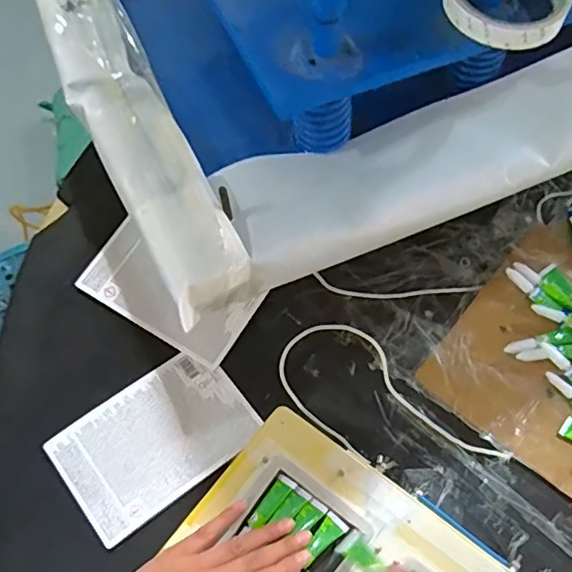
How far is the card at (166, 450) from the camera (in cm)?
51.7
